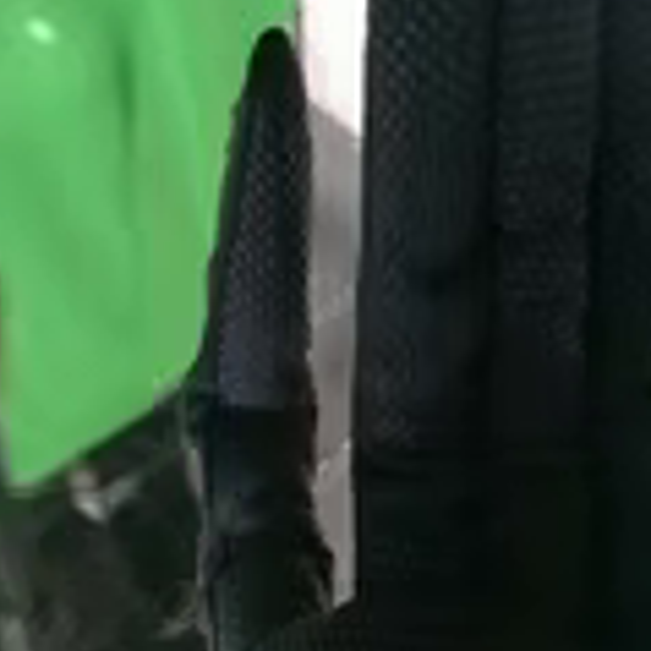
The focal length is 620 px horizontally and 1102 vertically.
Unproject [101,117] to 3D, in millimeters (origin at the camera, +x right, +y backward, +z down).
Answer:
(-449, -1363, -236)

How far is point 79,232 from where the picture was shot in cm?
141.7

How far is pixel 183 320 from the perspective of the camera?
1608 millimetres

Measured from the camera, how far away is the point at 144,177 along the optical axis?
57.07 inches

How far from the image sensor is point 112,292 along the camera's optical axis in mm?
1494

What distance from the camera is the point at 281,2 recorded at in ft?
4.823

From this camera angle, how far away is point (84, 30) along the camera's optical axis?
50.87 inches

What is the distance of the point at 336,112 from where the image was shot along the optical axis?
12.148 feet

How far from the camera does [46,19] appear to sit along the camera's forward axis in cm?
125.6

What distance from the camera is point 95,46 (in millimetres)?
1311
